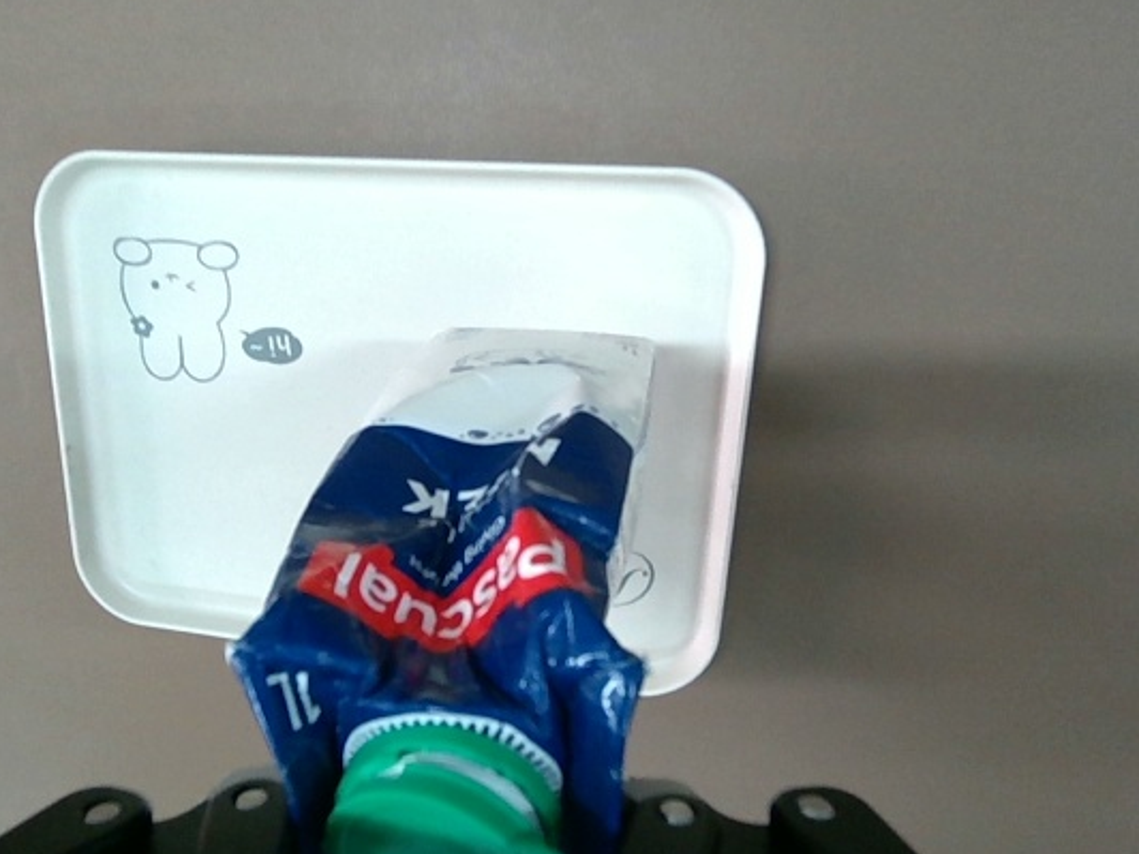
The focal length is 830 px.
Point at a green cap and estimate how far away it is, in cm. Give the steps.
Location: (442, 835)
Endpoints: (326, 836), (555, 836)
Span in the image = 555 - 326 = 229 px
True span ~ 3.0 cm
Distance = focal length * true span / span in the image = 830 * 3.0 / 229 = 10.9 cm
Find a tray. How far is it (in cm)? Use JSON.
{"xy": [208, 403], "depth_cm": 37.9}
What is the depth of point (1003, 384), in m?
0.313
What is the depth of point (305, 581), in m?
0.124
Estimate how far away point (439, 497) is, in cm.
15.2
